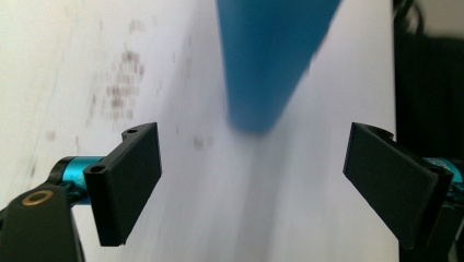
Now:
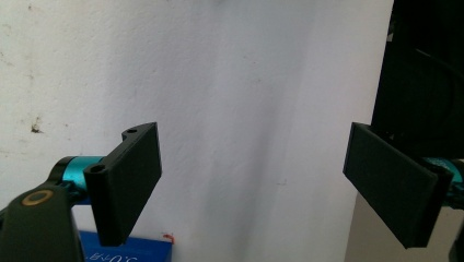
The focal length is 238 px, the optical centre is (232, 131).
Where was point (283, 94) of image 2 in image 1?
[304, 241]
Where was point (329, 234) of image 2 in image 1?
out of view
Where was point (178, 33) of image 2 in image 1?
[205, 177]
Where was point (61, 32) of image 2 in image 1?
hidden
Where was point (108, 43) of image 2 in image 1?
hidden
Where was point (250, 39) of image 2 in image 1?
[270, 186]
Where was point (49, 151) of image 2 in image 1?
out of view
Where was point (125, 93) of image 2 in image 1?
[147, 232]
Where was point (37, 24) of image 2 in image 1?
hidden
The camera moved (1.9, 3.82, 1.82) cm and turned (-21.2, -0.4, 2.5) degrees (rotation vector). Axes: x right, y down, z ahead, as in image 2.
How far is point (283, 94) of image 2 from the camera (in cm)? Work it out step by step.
In image 1: (304, 241)
Lens distortion: small
With the camera's turn undone = (304, 241) rotated by (21.2, 0.4, -2.5) degrees = (302, 143)
Shift in y = 143 - 94 = 49 px
Pixels from centre = 143 - 131 = 12 px
Depth = (focal length * move down - pixels from centre * move ahead) / shift = (238 * 3.82 - 12 * 1.82) / 49 = (909.16 - 21.84) / 49 = 887.32 / 49 = 18.1 cm
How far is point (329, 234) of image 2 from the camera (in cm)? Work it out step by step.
In image 1: out of view, so can't triangulate
Depth by eye: about 19.1 cm
